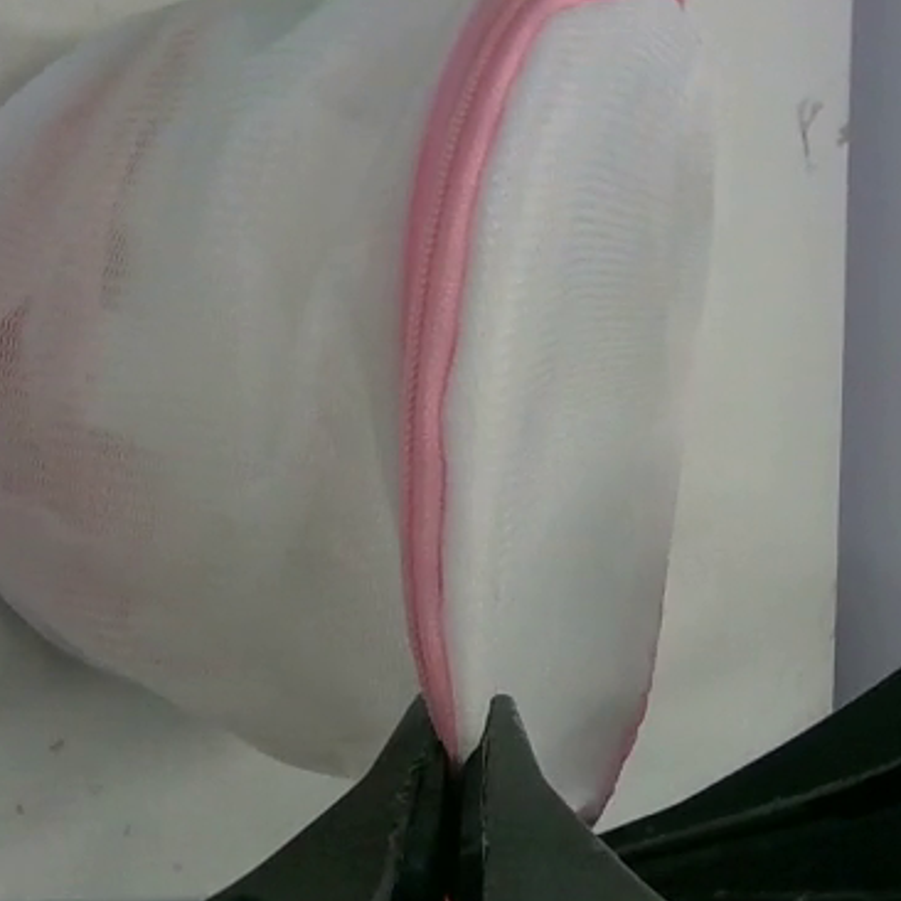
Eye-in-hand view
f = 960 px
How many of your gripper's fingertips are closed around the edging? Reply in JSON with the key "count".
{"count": 2}
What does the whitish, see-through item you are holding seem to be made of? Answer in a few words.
Fine mesh fabric
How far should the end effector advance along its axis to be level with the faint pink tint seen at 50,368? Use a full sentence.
The faint pink tint seen at 50,368 lies ahead of the gripper tips, along the gripper axis, by 5.2 cm.
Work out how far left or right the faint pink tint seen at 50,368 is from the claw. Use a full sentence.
The sideways correction needed to align the end effector with the faint pink tint seen at 50,368 is 7.4 cm left.
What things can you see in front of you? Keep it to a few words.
White mesh bag with pink trim, pale surface, dark gripper
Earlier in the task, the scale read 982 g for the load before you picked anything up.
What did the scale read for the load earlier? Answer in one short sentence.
The scale read 982 g.
